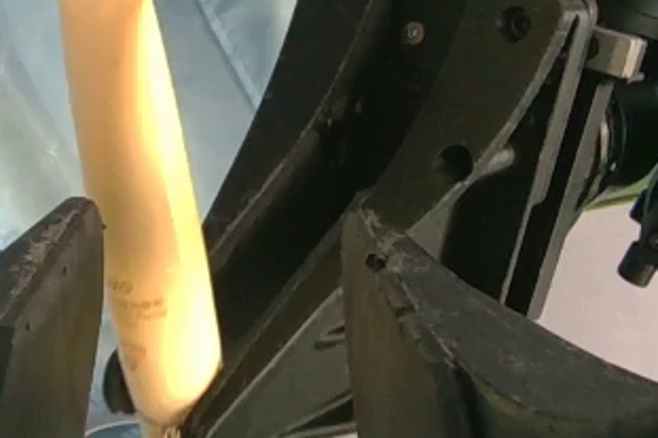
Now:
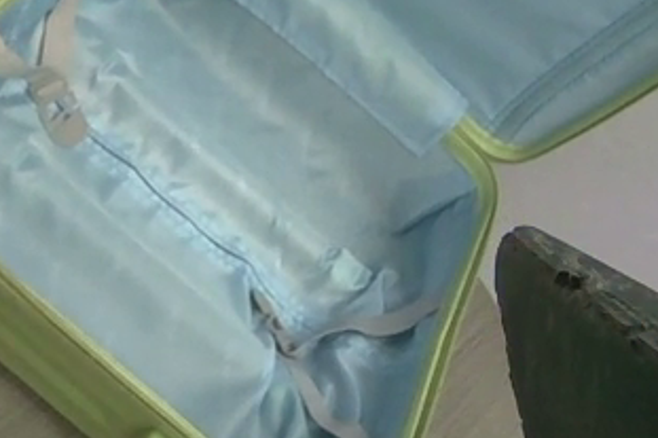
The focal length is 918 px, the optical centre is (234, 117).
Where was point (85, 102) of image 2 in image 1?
out of view
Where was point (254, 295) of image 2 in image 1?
hidden
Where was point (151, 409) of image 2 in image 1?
out of view
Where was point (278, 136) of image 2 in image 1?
hidden
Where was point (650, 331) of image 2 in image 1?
on the gripper
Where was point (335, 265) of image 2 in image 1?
hidden
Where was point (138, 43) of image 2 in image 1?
out of view
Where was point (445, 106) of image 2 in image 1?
hidden
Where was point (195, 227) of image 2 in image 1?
out of view
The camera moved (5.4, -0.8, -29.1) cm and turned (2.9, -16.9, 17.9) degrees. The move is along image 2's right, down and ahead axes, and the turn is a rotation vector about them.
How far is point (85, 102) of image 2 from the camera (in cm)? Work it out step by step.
In image 1: out of view, so can't triangulate
Depth by eye ≈ 75.6 cm
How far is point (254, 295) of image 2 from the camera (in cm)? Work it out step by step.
In image 1: hidden, so can't triangulate
Depth by eye ≈ 75.3 cm
